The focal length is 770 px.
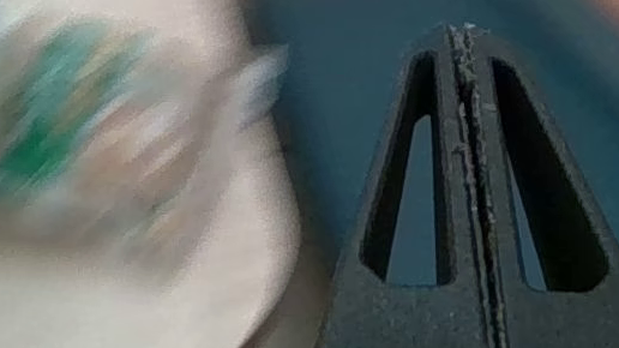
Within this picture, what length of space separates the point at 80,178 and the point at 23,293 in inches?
3.18

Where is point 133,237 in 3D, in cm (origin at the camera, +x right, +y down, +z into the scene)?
(-11.2, 3.9, 52.3)

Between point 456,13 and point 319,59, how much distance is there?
30.6 centimetres

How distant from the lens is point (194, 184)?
0.563m

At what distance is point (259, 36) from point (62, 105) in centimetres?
85.4

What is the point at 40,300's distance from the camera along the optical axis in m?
0.523

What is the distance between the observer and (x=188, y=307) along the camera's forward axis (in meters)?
0.512

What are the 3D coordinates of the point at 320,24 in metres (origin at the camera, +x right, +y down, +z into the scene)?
(0.022, -0.277, 1.417)

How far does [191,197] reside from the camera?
0.555 meters

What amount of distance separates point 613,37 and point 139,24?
739mm

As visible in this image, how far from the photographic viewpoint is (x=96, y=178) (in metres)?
0.533

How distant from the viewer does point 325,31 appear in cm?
140.0

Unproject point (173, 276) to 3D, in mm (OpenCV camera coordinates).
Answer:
(-88, 66, 533)

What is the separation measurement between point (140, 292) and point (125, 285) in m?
0.014

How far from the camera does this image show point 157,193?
53.5 cm

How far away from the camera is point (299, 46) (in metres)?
1.356

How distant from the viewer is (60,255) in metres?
0.553
